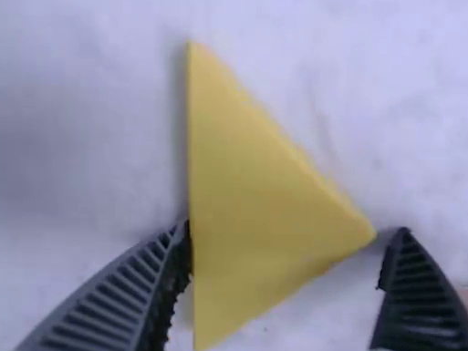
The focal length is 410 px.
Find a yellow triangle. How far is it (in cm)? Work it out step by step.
Position in the image: (271, 223)
Opposite edges: (190, 197), (338, 192)
Size in pixels = sqrt((338 - 190)^2 + (197 - 192)^2) = 148 px
Real size: about 4.0 cm
Distance from the camera = focal length * real size / size in pixels = 410 * 4.0 / 148 = 11.1 cm
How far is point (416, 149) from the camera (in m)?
0.108
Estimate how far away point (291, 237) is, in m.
0.114
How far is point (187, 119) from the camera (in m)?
0.105
